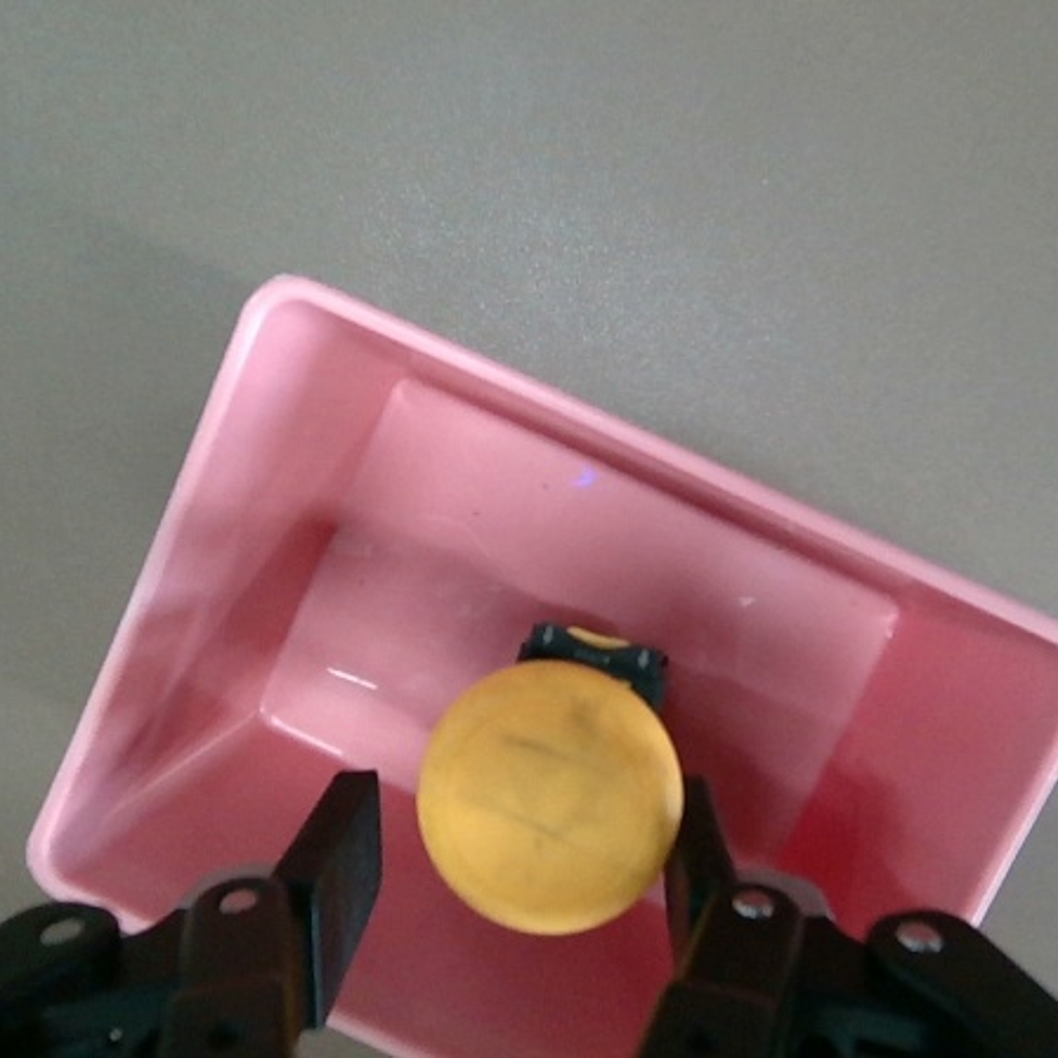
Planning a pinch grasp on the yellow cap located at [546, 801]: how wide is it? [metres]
0.041 m
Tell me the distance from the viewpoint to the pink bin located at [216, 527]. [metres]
0.153 m
